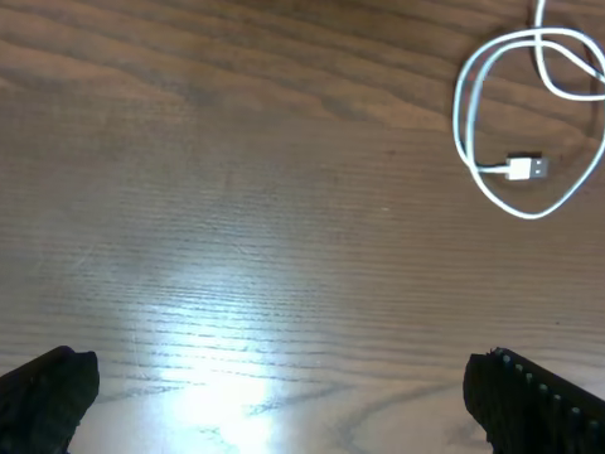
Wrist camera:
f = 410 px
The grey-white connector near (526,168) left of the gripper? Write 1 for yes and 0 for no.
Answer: 0
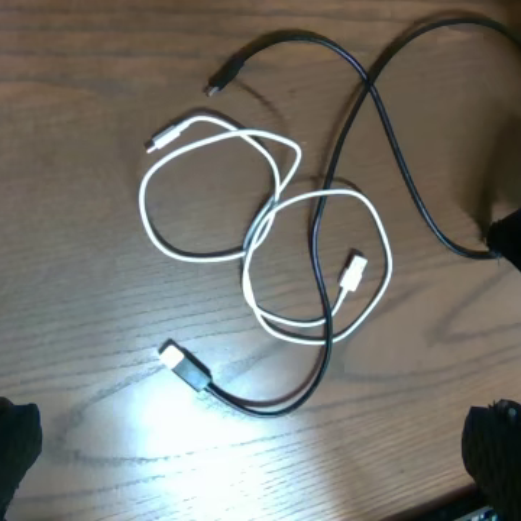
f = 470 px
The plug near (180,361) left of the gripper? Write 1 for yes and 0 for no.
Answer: 1
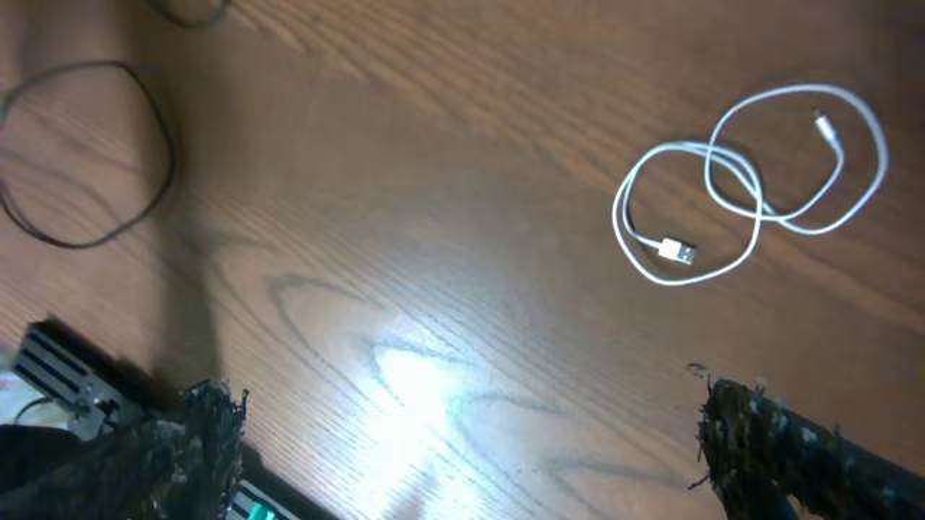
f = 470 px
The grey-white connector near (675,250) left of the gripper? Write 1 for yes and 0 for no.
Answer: 0
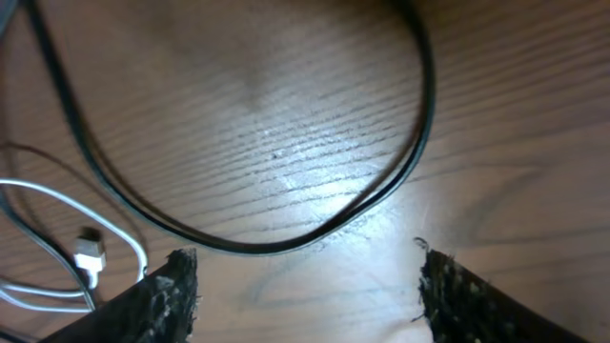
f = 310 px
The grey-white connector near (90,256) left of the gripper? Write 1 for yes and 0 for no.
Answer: 1
